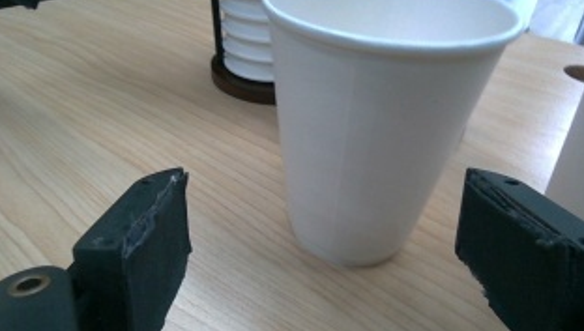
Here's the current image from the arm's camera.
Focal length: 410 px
Of the two, pixel <58, 215> and pixel <556, 34>, the one nearest the camera is pixel <58, 215>.
The estimated depth of pixel <382, 128> from the camera is 0.135 m.
The depth of pixel <43, 169> is 0.233 m.
When pixel <414, 240> and pixel <240, 288> are compared by distance to the camera, the closer is pixel <240, 288>.
The camera's distance to pixel <148, 158> comes out to 0.246 m.
